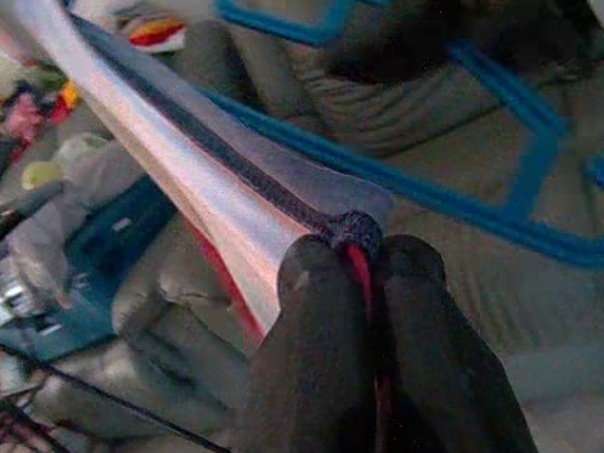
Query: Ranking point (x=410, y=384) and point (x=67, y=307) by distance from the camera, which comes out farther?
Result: Point (x=67, y=307).
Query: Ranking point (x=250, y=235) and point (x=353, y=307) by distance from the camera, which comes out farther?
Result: Point (x=250, y=235).
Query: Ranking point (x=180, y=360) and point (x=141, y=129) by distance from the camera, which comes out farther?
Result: Point (x=180, y=360).
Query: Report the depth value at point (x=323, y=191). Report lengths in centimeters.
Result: Around 11.7 cm.
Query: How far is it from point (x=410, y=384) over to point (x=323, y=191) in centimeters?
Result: Around 6.4 cm.
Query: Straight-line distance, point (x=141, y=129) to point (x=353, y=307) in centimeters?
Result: Around 10.2 cm.
